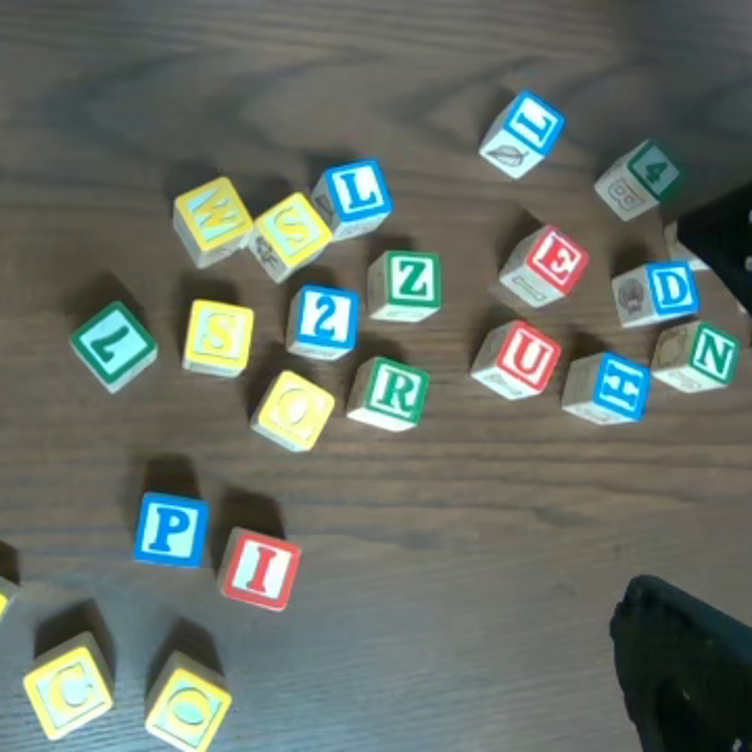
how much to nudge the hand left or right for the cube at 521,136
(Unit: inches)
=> right by 5.3
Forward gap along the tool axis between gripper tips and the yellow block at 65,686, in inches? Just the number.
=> 5.2
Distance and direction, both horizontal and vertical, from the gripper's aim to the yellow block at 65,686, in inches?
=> left by 3.7; down by 6.9
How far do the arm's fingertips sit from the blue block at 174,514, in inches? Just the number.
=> 8.8
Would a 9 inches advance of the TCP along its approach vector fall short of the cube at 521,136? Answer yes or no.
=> yes
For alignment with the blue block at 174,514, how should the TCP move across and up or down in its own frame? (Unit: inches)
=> left by 1.9; down by 4.8
